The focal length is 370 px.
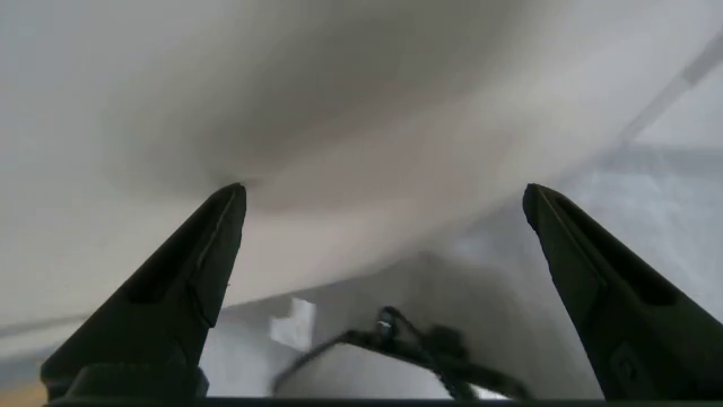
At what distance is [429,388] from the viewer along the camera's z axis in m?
0.464

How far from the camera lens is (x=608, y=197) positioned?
58.7 centimetres

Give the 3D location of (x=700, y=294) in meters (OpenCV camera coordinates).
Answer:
(0.504, 0.136, 0.541)

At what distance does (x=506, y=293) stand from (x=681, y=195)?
0.985 ft

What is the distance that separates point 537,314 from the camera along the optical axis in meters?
0.620

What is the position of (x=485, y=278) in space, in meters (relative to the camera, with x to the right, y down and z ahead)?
(0.223, 0.135, 0.657)

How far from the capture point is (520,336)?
0.629 meters

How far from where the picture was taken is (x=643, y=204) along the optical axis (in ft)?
1.874

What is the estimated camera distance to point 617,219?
1.920 ft

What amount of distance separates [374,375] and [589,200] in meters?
0.441

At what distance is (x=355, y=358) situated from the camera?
488mm

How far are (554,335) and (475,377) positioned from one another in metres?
0.224

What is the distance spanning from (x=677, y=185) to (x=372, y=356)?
20.60 inches

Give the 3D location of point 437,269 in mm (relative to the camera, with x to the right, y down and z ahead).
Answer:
(146, 125, 692)

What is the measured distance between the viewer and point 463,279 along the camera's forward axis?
0.673 meters

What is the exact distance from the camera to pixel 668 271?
0.560 meters
